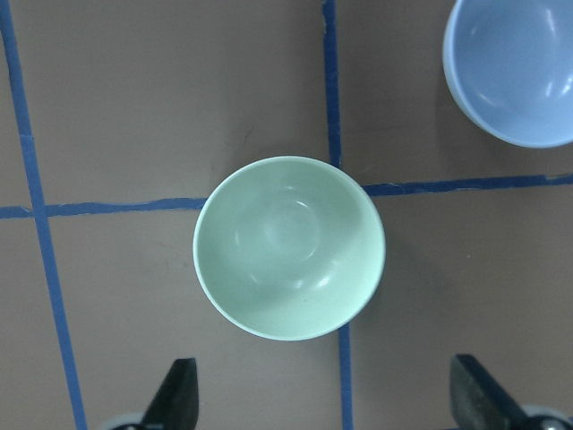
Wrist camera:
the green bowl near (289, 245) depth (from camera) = 34 centimeters.
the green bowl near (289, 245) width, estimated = 13 centimeters.
